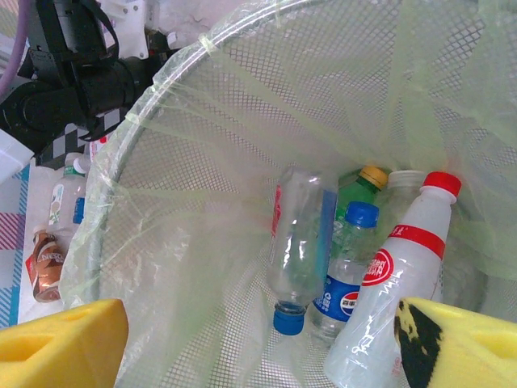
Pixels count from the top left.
Picture a shutter sliding up over the image from the bottom. Which gets covered first: the green bottle at pixel (370,181) or the blue-capped bottle at pixel (331,310)?
The blue-capped bottle.

If the picture loses rows of pixels from its bottom, does the green bottle at pixel (370,181) outlast the blue-capped bottle at pixel (331,310)?
Yes.

